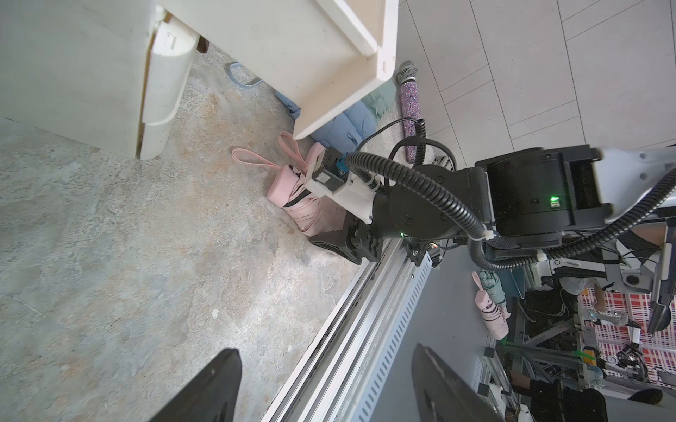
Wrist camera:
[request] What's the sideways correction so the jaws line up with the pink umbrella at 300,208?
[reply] Probably 4.0 cm to the left.
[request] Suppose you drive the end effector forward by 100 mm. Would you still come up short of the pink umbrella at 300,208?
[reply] yes
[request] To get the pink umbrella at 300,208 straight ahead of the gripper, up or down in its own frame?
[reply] The gripper should go down.
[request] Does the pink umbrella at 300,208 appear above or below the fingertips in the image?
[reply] The pink umbrella at 300,208 appears above the fingertips in the image.
